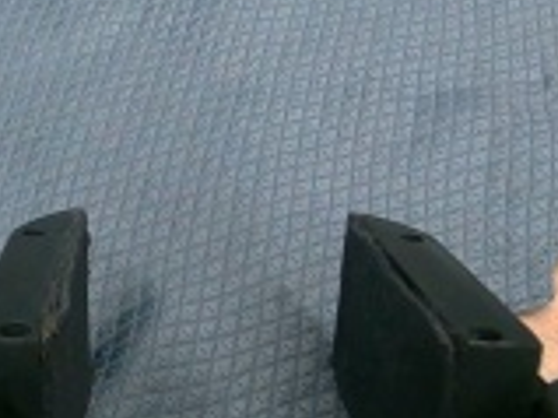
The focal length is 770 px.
camera depth of the cloth @ (x=114, y=43) (m) = 0.14
the spot at (x=268, y=314) depth from viewpoint (m) = 0.11
further back: the spot at (x=250, y=331) or the spot at (x=461, y=50) = spot at (x=461, y=50)
